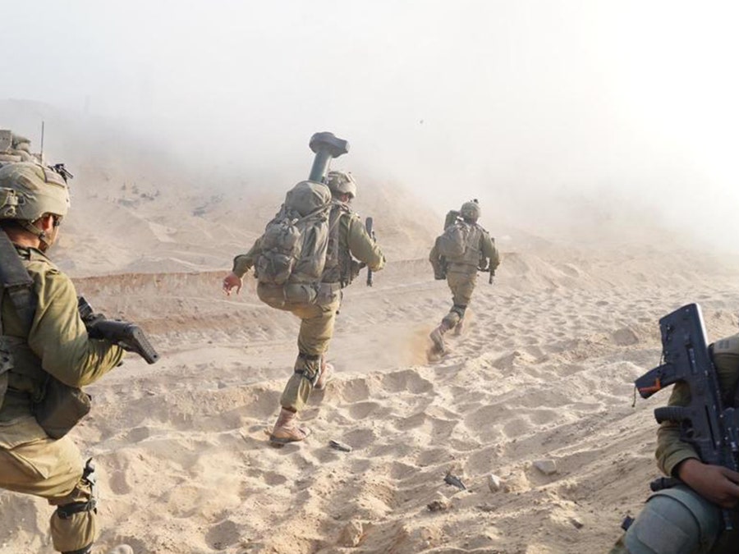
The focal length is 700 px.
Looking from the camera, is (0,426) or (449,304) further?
(449,304)

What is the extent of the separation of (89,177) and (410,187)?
10.6 metres

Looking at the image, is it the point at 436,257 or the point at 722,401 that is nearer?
the point at 722,401

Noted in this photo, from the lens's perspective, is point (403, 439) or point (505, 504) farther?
point (403, 439)

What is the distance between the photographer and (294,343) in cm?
915

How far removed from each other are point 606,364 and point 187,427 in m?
4.07

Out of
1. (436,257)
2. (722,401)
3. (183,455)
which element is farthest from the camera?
(436,257)

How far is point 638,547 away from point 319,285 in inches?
143

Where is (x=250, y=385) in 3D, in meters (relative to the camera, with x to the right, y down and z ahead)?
(-1.09, 0.99, 6.36)

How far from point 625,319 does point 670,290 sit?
4416mm

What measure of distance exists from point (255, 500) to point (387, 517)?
939mm

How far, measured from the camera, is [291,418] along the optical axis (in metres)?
5.36

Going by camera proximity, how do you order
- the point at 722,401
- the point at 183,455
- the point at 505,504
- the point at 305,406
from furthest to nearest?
the point at 305,406
the point at 183,455
the point at 505,504
the point at 722,401

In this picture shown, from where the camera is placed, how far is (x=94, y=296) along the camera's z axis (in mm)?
10256

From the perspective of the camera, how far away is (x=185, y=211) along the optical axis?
2080cm

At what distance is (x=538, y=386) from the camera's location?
6238mm

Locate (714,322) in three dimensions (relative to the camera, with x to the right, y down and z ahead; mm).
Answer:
(4712, 616, 9503)

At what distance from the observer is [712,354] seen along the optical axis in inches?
102

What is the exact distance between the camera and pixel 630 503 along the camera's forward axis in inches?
127

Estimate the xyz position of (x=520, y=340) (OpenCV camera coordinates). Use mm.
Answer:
(1920, 801, 8817)

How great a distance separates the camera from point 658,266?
52.2 feet

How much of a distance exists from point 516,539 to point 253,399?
3497mm

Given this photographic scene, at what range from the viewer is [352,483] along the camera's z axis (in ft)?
14.9
